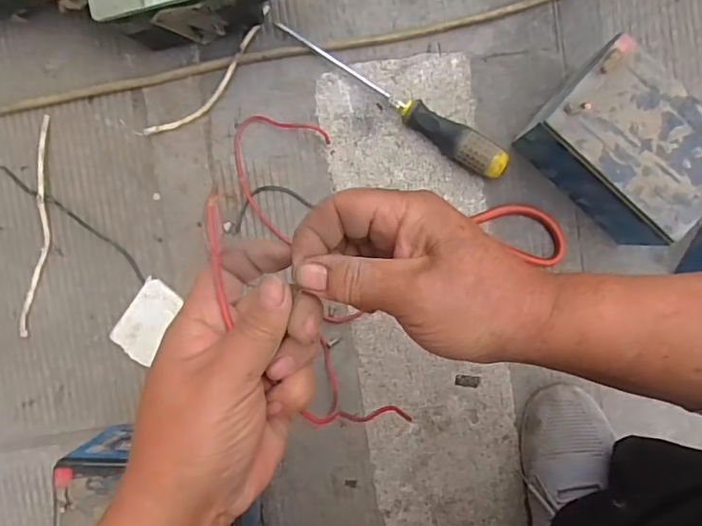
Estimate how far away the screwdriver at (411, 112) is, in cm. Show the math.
Edges: (272, 21), (502, 174)
Real span parallel to the image plane ≈ 26.3 cm
Span in pixels = √((502 − 272)² + (174 − 21)²) = 276 px
Focal length ≈ 530 px
Depth = focal length × real span ÷ span in pixels = 530 × 26.3 ÷ 276 = 50.5 cm
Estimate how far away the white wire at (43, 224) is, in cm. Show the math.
Edges: (50, 116), (26, 338)
Real span parallel to the image plane ≈ 21.7 cm
Span in pixels = √((50 − 26)² + (338 − 116)²) = 223 px
Depth = focal length × real span ÷ span in pixels = 530 × 21.7 ÷ 223 = 51.6 cm
